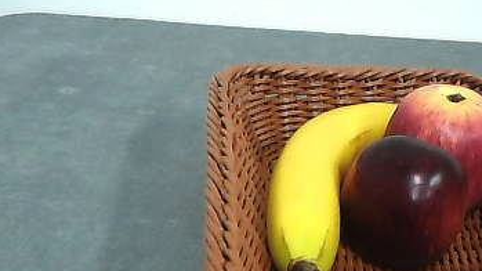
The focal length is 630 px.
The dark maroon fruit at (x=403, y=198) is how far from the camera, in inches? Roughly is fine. 12
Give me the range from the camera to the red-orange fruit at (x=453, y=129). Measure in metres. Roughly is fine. 0.34
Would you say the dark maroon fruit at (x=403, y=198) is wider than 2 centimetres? Yep
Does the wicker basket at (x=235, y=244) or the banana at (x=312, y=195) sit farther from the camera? banana
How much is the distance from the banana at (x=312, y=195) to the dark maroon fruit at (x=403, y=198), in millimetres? 44
